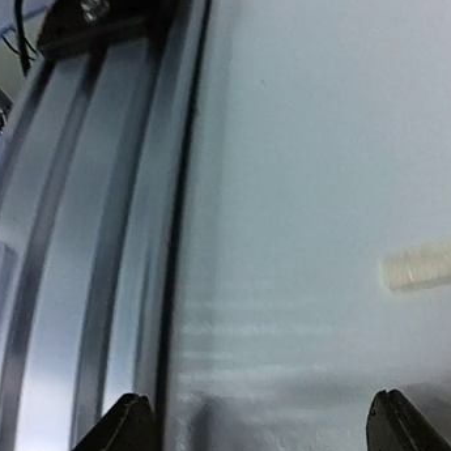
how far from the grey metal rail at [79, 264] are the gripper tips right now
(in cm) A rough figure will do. approx. 8 cm
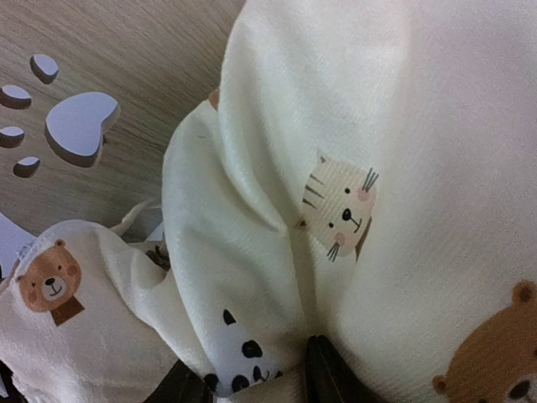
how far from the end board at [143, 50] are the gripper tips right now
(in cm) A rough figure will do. approx. 15 cm
